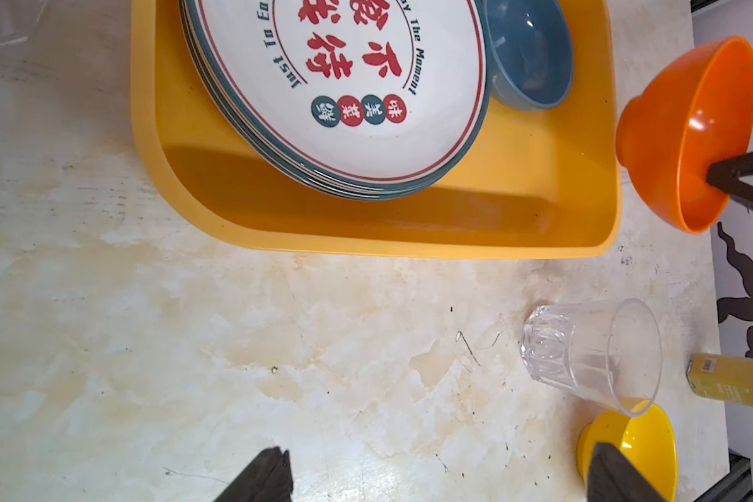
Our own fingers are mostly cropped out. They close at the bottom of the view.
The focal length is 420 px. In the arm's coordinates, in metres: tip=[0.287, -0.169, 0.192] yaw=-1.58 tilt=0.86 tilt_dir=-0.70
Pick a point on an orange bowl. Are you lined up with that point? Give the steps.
Orange bowl: at (686, 126)
Where the gripper would land if lowered straight down: (235, 373)
Offset right in the picture ≈ 0.183 m
Offset up in the picture ≈ 0.124 m
Picture right, in the arm's axes = (cos(yaw), sin(yaw)) = (cos(-1.58), sin(-1.58)) = (-0.009, -1.000)
Picture up, in the arm's axes = (-sin(yaw), cos(yaw)) = (1.000, -0.009)
Move = offset right · picture right + offset up · picture up = 0.183 · (-0.009, -1.000) + 0.124 · (1.000, -0.009) = (0.122, -0.184) m
New position = tip + move = (0.287, -0.169) + (0.122, -0.184) = (0.409, -0.353) m
Length of the move = √(0.122² + (-0.184)²) = 0.221 m
Lined up (within 0.02 m)? 0.221 ≥ 0.02, so no
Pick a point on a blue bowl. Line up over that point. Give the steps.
Blue bowl: at (526, 23)
Where the gripper would land if lowered straight down: (235, 373)
Offset right in the picture ≈ 0.227 m
Offset up in the picture ≈ 0.276 m
Picture right, in the arm's axes = (cos(yaw), sin(yaw)) = (cos(-1.58), sin(-1.58)) = (-0.009, -1.000)
Picture up, in the arm's axes = (-sin(yaw), cos(yaw)) = (1.000, -0.009)
Move = offset right · picture right + offset up · picture up = 0.227 · (-0.009, -1.000) + 0.276 · (1.000, -0.009) = (0.274, -0.229) m
New position = tip + move = (0.287, -0.169) + (0.274, -0.229) = (0.561, -0.398) m
Length of the move = √(0.274² + (-0.229)²) = 0.357 m
Lined up to begin with (within 0.02 m)? 0.357 ≥ 0.02, so no
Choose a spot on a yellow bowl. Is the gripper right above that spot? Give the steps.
Yellow bowl: at (644, 436)
Where the gripper would land if lowered straight down: (235, 373)
Offset right in the picture ≈ 0.377 m
Offset up in the picture ≈ -0.087 m
Picture right, in the arm's axes = (cos(yaw), sin(yaw)) = (cos(-1.58), sin(-1.58)) = (-0.009, -1.000)
Picture up, in the arm's axes = (-sin(yaw), cos(yaw)) = (1.000, -0.009)
Move = offset right · picture right + offset up · picture up = 0.377 · (-0.009, -1.000) + (-0.087) · (1.000, -0.009) = (-0.090, -0.376) m
New position = tip + move = (0.287, -0.169) + (-0.090, -0.376) = (0.197, -0.545) m
Length of the move = √((-0.090)² + (-0.376)²) = 0.387 m
Lined up (within 0.02 m)? 0.387 ≥ 0.02, so no
